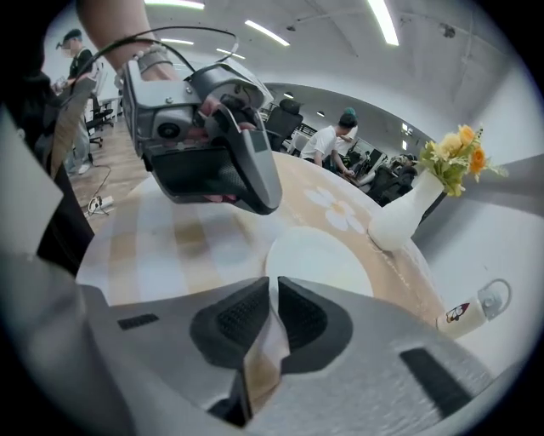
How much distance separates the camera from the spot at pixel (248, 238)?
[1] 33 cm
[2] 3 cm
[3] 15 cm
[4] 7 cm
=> 3
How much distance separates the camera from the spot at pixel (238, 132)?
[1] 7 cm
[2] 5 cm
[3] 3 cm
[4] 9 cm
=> 4
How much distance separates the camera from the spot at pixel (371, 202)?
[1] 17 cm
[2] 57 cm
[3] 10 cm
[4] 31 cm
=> 2
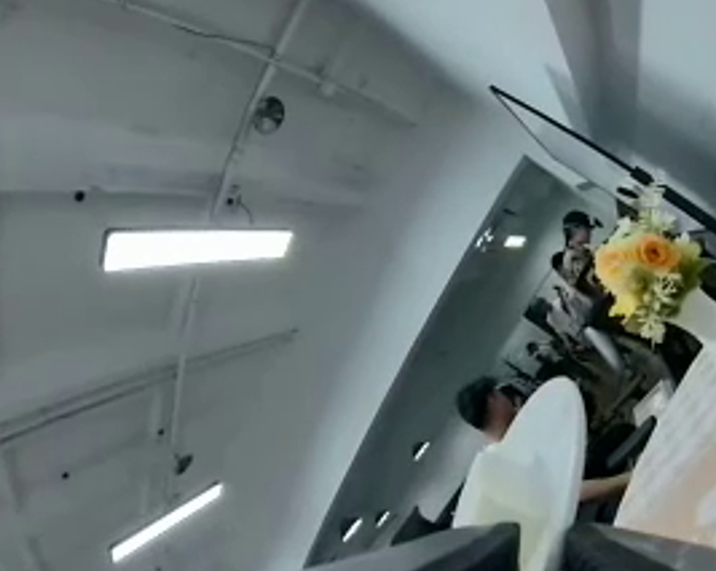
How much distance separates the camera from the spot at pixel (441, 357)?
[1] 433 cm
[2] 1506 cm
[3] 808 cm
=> 1
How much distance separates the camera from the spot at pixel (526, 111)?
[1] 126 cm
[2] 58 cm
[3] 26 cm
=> 1
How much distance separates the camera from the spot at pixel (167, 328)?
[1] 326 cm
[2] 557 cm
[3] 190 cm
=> 1
